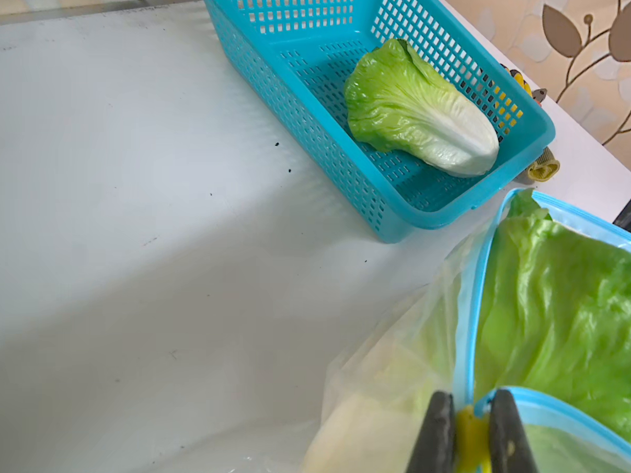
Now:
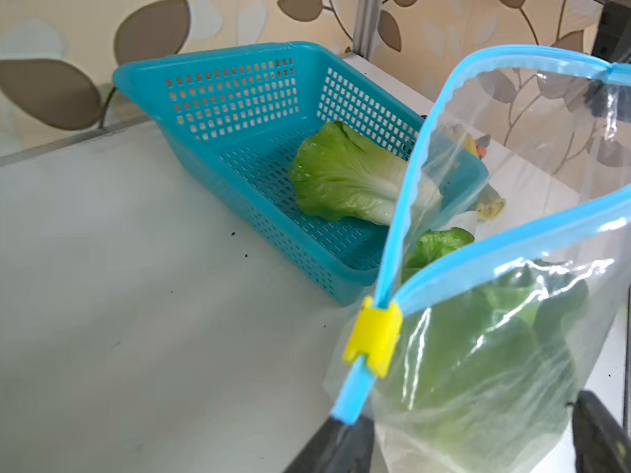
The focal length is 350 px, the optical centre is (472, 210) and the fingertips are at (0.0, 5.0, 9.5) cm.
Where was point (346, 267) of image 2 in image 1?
[402, 204]
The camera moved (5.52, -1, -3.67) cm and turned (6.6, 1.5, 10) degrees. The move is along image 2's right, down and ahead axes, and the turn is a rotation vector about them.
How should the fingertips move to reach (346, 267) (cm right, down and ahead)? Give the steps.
Same point in image 1: (402, 204)
Lens distortion: small
With the camera's turn undone = (402, 204) rotated by (-6.6, -1.5, -10) degrees = (396, 258)
Parallax in x = 396 − 346 = 50 px
Pixels from centre = 396 − 472 = -76 px
Depth = (focal length × move right − pixels from centre × move ahead) ÷ parallax = (350 × 5.52 − (-76) × (-3.67)) ÷ 50 = (1932 − 278.92) ÷ 50 = 1653.08 ÷ 50 = 33.1 cm
Right of the camera ≈ -11.9 cm
Down from the camera ≈ 5.1 cm
Offset = (right, down, depth) − fingertips = (-11.9, 5.1, 33.1) − (0.0, 5.0, 9.5) = (-11.9, 0.1, 23.6) cm
Would closing now pinch that exact spot? no
